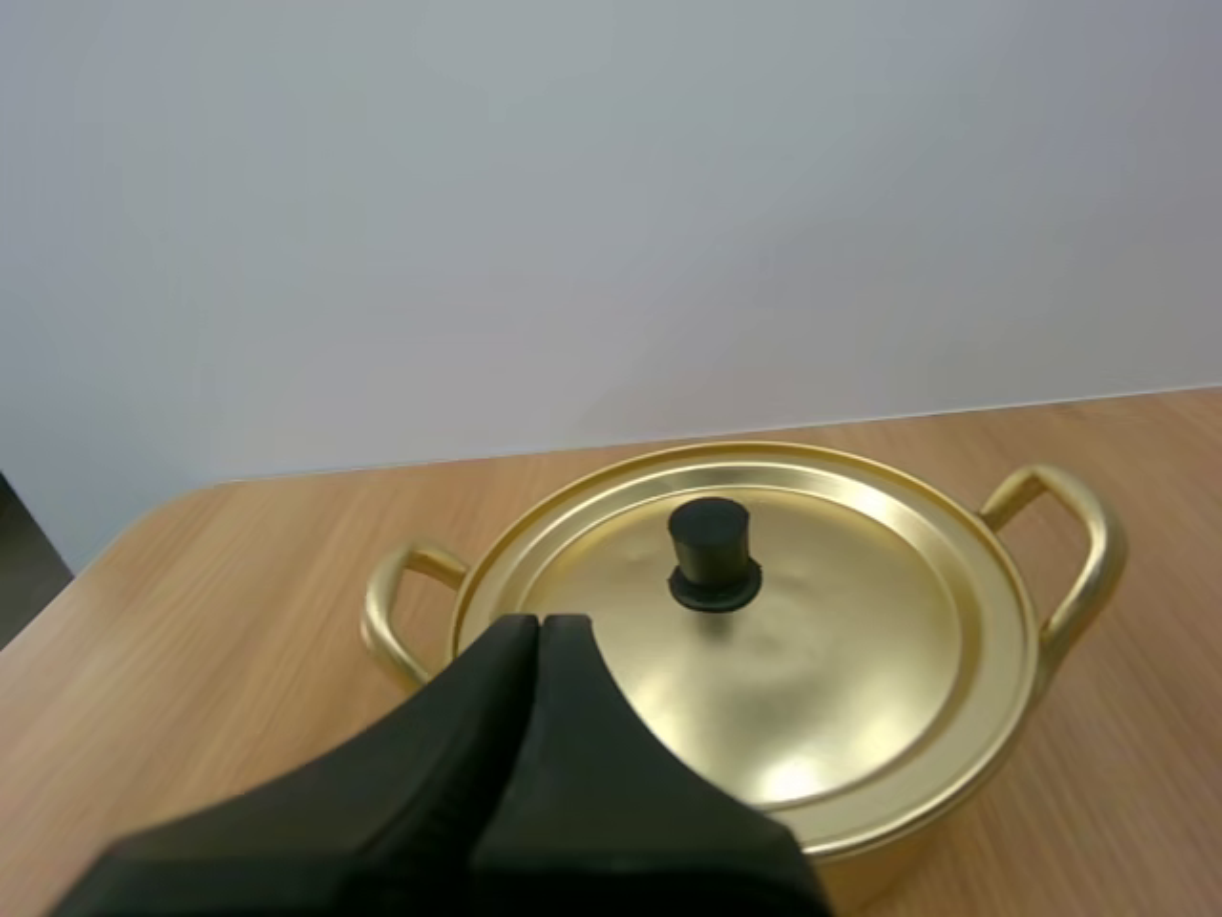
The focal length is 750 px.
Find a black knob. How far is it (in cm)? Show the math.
Location: (716, 551)
Opposite edges: (715, 497), (715, 612)
Apparent size = 612 − 497 = 115 px
Physical size ≈ 3.3 cm
Distance = focal length × physical size / apparent size = 750 × 3.3 / 115 = 21.5 cm
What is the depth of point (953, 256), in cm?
37.6
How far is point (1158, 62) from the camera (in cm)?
32.5
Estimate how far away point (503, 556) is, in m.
0.255
